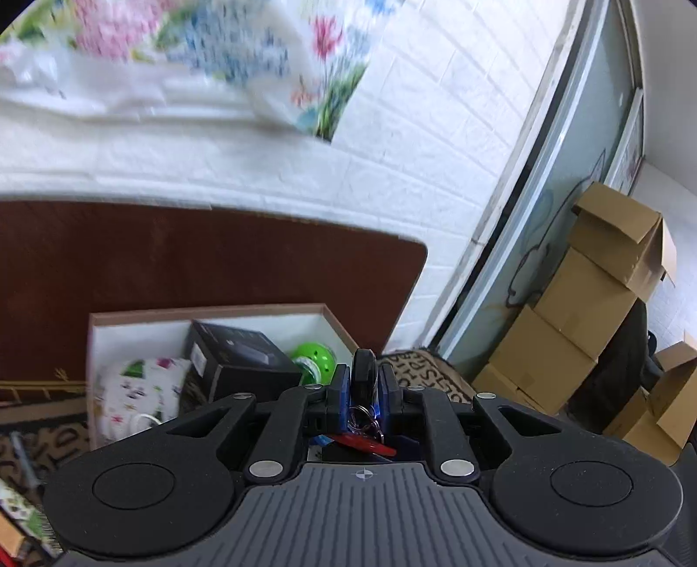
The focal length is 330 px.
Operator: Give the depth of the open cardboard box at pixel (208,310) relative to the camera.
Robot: 33.4 cm.
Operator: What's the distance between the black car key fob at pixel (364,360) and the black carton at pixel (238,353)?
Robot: 20.1 cm.
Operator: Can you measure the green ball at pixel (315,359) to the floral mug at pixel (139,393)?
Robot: 22.1 cm.
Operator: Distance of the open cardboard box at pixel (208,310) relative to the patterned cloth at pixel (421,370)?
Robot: 41.1 cm.
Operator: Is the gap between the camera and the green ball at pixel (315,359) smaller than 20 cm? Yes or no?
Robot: No.
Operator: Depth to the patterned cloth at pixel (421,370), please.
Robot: 60.4 cm.
